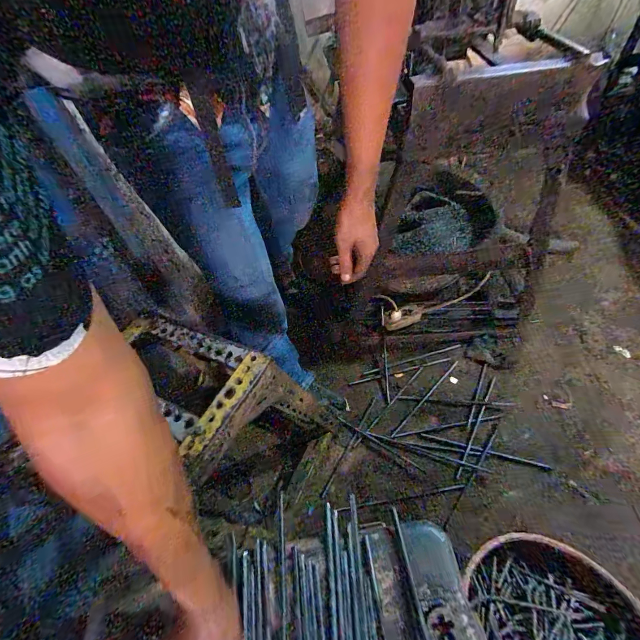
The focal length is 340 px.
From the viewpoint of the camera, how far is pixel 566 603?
55.0 centimetres

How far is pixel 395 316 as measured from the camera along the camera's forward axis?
103.2cm

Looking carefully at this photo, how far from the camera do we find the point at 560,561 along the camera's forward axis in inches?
24.30

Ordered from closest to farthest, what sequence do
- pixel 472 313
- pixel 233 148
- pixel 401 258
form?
pixel 233 148 → pixel 472 313 → pixel 401 258

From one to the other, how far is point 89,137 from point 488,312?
1.055 m

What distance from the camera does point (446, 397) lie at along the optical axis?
957mm

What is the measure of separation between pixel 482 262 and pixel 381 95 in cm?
85.0

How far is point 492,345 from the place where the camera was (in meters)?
1.008

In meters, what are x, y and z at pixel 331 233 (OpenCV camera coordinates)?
(0.033, -0.241, 0.936)

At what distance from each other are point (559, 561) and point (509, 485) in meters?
0.201

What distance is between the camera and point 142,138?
0.403 m

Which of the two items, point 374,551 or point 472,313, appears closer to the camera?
point 374,551

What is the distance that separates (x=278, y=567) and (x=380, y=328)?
721 millimetres

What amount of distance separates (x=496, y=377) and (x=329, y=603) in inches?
29.71

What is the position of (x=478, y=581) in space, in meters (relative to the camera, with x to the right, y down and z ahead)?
(0.282, 0.464, 0.596)

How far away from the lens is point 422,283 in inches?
44.68

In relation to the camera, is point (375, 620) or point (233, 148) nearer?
point (375, 620)

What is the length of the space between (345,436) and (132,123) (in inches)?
31.38

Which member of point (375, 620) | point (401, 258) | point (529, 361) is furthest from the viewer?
point (401, 258)

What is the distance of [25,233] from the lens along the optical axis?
172 mm

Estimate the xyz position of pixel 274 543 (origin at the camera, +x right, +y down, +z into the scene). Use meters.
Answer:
(-0.063, 0.309, 0.463)

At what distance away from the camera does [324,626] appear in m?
0.408

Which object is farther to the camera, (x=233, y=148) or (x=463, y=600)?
(x=233, y=148)
